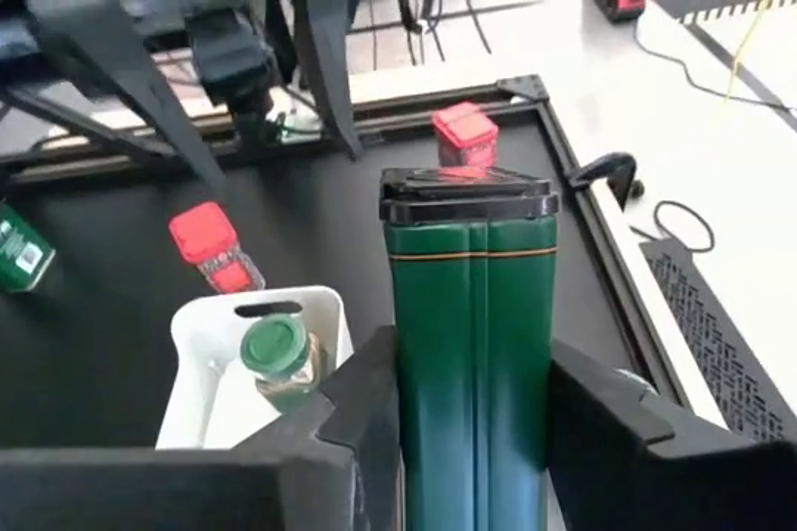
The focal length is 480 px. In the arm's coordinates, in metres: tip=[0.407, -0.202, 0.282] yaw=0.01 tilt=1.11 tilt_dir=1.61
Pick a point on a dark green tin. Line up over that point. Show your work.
Dark green tin: pixel (470, 319)
Going straight down, the gripper lands at: (465, 348)
Offset right in the picture: about 0.000 m
Offset up in the picture: about -0.010 m, ignoring height (the point only appears above the landing spot because of the viewpoint)
Picture right, in the arm's axes = (cos(yaw), sin(yaw)) = (cos(0.01), sin(0.01)) = (1.000, 0.010)
Picture up, in the arm's axes = (-sin(yaw), cos(yaw)) = (-0.010, 1.000)
Move = offset right * picture right + offset up * picture up = 0.000 * (1.000, 0.010) + (-0.010) * (-0.010, 1.000) = (0.000, -0.010) m
New position = tip + move = (0.407, -0.202) + (0.000, -0.010) = (0.407, -0.212) m
Length of the move = sqrt(0.000^2 + (-0.010)^2) = 0.010 m
Lined up already (within 0.02 m)? 0.010 < 0.02, so yes
